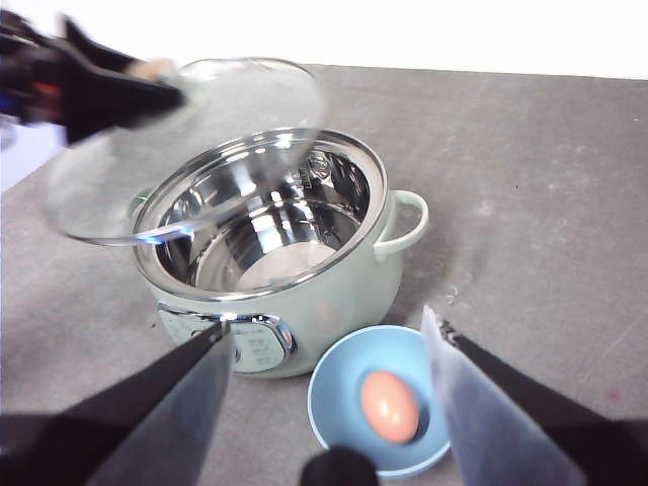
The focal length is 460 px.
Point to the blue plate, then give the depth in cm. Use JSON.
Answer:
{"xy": [339, 380], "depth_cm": 38.8}

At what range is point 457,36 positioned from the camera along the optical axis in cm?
77.5

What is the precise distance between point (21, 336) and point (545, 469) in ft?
1.98

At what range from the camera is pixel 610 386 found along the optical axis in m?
0.38

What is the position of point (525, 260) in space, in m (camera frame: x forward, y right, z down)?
(0.484, 0.205, 0.020)

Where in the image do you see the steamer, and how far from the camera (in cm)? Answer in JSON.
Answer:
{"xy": [305, 294], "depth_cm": 34.8}

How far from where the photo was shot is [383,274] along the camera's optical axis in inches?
15.80

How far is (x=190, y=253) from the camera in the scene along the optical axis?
1.552ft

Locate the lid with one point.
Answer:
(183, 142)

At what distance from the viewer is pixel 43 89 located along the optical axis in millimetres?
304

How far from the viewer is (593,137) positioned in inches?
23.88

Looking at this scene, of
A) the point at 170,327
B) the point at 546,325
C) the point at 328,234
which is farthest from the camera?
the point at 328,234

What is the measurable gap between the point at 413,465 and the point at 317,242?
26.7 centimetres

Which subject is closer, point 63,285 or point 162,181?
point 162,181

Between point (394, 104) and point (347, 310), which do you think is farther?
point (394, 104)

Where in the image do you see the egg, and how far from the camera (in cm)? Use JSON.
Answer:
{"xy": [390, 406], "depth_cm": 35.9}

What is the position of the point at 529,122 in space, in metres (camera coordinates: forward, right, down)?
(0.659, 0.282, -0.172)

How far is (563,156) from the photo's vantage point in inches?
23.28

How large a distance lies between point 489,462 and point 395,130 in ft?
2.16

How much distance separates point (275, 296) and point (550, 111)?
538 millimetres

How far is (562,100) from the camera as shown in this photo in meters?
0.68
